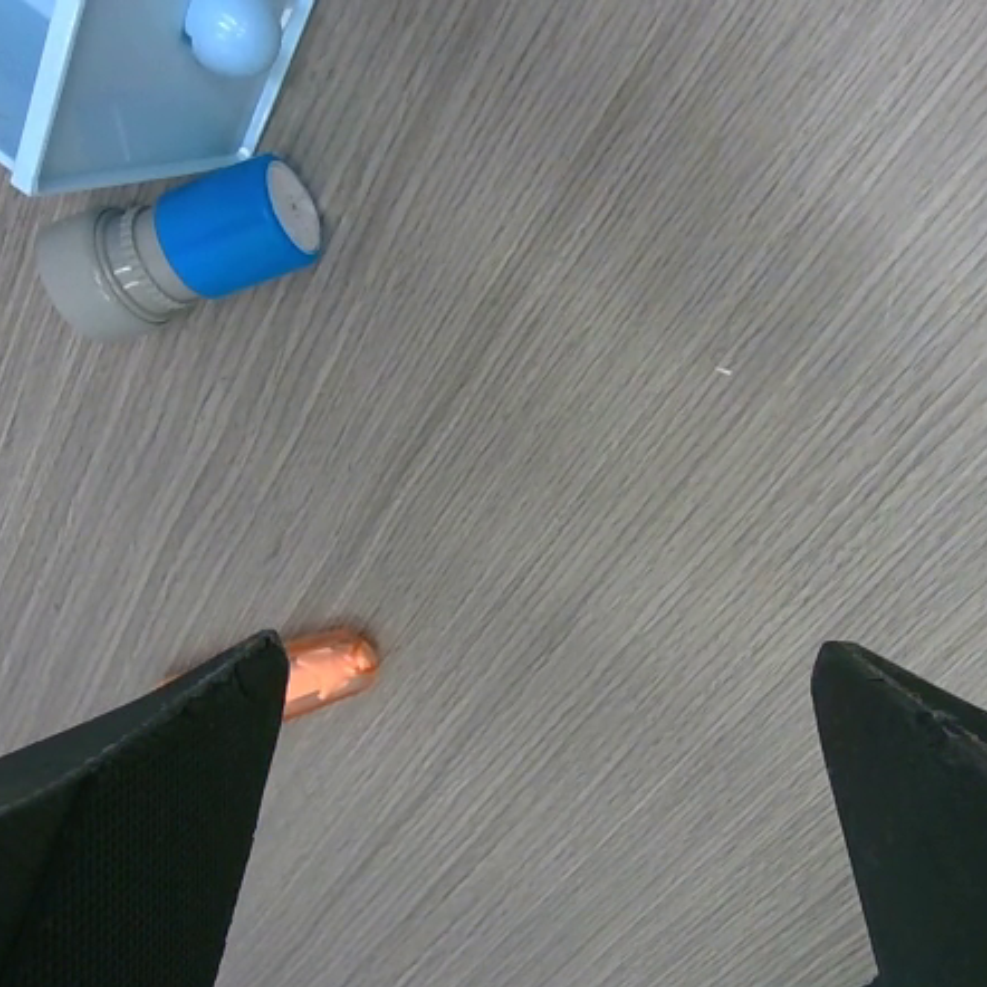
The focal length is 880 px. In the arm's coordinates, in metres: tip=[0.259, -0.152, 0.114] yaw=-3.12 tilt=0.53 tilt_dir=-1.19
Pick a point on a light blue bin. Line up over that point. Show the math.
Light blue bin: at (88, 94)
Spot straight below the gripper: (635, 470)
Offset right in the picture ≈ -0.093 m
Offset up in the picture ≈ 0.088 m
Picture right, in the arm's axes = (cos(yaw), sin(yaw)) = (cos(-3.12), sin(-3.12)) = (-1.000, -0.022)
Picture up, in the arm's axes = (-sin(yaw), cos(yaw)) = (0.022, -1.000)
Move = offset right × picture right + offset up × picture up = -0.093 × (-1.000, -0.022) + 0.088 × (0.022, -1.000) = (0.095, -0.086) m
Target = tip + move = (0.259, -0.152) + (0.095, -0.086) = (0.354, -0.238) m
Distance to move = √(0.095² + (-0.086)²) = 0.128 m
Lined up to begin with (within 0.02 m)? 0.128 ≥ 0.02, so no
